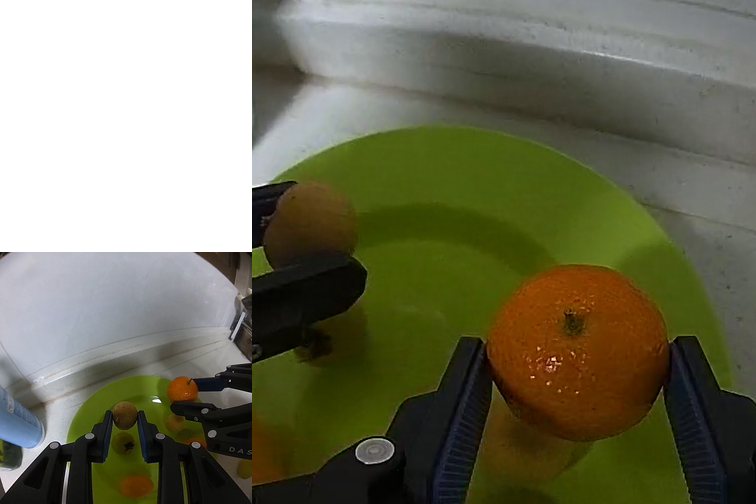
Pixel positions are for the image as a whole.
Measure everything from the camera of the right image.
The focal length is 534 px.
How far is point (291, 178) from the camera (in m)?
0.20
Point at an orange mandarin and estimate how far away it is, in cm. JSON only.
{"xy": [579, 348], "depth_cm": 10.4}
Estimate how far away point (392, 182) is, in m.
0.20
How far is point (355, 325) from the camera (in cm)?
16.5
